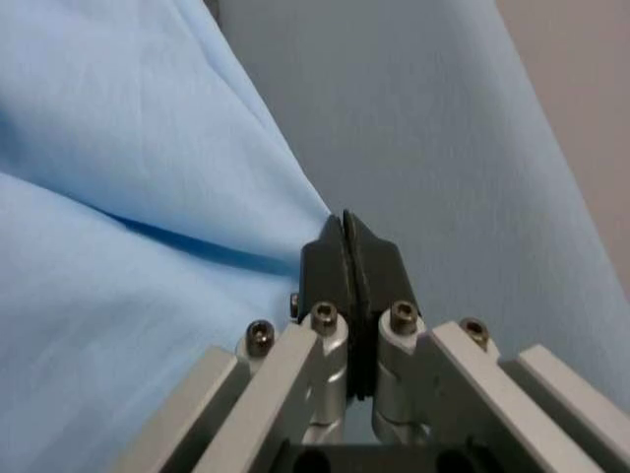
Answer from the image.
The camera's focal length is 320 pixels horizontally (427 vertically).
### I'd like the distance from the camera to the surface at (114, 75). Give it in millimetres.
168 mm

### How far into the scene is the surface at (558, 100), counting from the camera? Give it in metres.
0.391 m

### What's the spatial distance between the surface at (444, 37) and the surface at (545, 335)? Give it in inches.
9.8 in

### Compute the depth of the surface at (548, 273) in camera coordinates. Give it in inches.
10.9 in

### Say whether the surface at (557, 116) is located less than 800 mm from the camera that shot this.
yes

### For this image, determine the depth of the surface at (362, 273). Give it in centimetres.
11.1 cm

